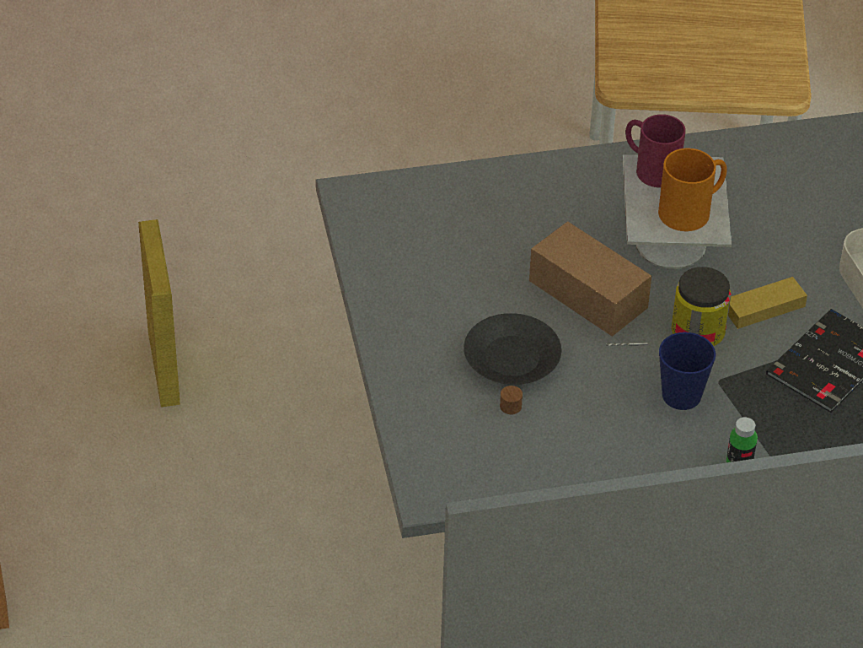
Can you tell me which is farther away, the book near 823,361 or the point at 100,238?
(A) the book near 823,361
(B) the point at 100,238
B
depth check: the point at 93,504 beyond the mug near 688,188?
(A) Yes
(B) No
A
Guess how far the jar near 702,304 is from the lens.
(A) 4.10 meters
(B) 8.83 meters
A
